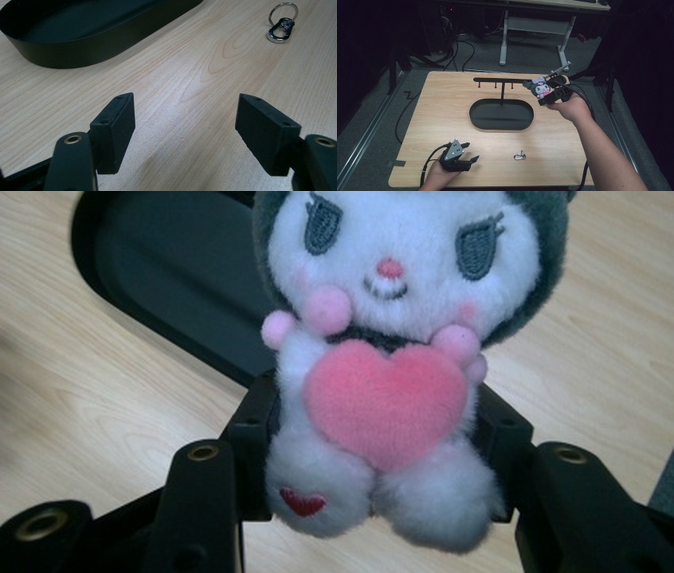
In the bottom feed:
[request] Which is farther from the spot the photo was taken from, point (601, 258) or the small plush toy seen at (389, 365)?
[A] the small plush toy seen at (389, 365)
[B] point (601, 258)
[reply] B
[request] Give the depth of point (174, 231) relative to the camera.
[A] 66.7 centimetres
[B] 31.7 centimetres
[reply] B
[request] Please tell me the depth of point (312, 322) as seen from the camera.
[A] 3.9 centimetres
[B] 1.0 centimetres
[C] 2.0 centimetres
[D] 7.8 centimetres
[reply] D
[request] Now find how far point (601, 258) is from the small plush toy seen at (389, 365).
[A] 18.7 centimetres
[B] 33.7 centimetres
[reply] B
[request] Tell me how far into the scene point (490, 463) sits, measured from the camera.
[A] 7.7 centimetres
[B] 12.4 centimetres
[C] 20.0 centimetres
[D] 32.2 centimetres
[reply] A
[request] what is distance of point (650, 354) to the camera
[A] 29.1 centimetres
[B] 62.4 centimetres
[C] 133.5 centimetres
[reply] A
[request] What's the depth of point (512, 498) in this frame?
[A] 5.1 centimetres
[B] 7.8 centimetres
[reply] B
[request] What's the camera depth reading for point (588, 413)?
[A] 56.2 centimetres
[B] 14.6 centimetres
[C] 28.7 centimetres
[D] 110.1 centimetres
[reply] C
